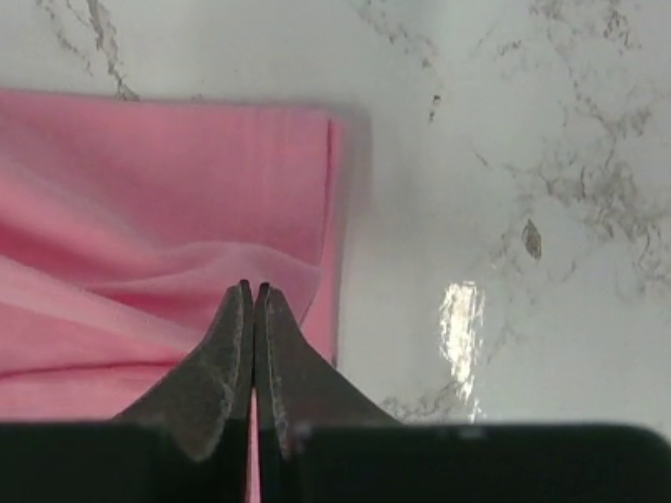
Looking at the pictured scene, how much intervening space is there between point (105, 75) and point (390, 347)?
14.4 centimetres

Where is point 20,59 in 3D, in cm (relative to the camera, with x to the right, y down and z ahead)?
(-12.1, -7.4, 23.5)

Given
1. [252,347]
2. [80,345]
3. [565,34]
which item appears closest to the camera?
[252,347]

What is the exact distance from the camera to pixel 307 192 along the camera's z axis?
8.90 inches

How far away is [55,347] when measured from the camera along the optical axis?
0.783 feet

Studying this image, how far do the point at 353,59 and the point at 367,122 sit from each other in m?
0.022

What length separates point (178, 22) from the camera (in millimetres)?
228

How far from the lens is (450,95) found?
22.2 centimetres

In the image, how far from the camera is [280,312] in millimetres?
125

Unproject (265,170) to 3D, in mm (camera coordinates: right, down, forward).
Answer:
(-25, -29, 227)

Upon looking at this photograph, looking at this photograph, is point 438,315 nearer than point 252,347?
No

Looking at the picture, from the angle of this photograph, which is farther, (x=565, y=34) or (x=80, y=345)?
(x=80, y=345)

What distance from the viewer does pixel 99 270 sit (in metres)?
0.231

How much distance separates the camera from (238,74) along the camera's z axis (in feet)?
0.747

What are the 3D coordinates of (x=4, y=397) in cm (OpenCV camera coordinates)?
(-12.7, 5.6, 24.0)

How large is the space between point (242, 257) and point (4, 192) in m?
0.091

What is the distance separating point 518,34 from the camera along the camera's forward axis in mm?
218

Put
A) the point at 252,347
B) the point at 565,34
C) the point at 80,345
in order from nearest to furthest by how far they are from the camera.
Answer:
1. the point at 252,347
2. the point at 565,34
3. the point at 80,345

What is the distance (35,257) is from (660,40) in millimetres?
226

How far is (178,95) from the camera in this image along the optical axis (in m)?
0.230

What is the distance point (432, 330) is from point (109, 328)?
11.4 cm

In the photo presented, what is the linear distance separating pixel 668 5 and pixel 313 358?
183 millimetres
